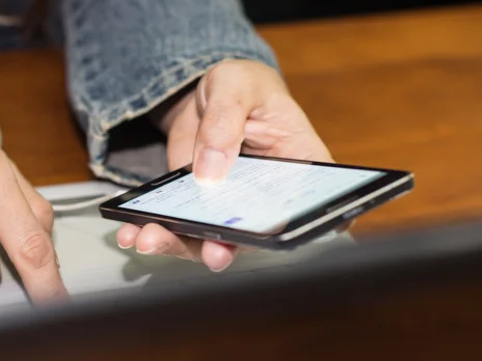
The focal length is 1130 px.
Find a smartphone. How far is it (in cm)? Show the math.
Position in the image: (262, 201)
Edge pixels: (100, 211), (411, 189)
Size in pixels = √((411 − 100)² + (211 − 189)²) = 312 px
Real size ≈ 12.3 cm
Distance from the camera = focal length × real size ÷ size in pixels = 1130 × 12.3 ÷ 312 = 44.5 cm
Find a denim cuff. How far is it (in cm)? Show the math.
Position in the image: (136, 108)
Edge pixels: (95, 172), (240, 52)
Size in pixels = √((240 − 95)² + (172 − 52)²) = 188 px
Real size ≈ 9.6 cm
Distance from the camera = focal length × real size ÷ size in pixels = 1130 × 9.6 ÷ 188 = 57.7 cm
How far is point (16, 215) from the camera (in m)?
0.46
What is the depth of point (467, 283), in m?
0.26
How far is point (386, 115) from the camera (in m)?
0.64
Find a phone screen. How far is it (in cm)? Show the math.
Position in the image: (252, 194)
Edge pixels: (119, 206), (383, 173)
Size in pixels = √((383 − 119)² + (206 − 173)²) = 266 px
Real size ≈ 10.7 cm
Distance from the camera = focal length × real size ÷ size in pixels = 1130 × 10.7 ÷ 266 = 45.5 cm
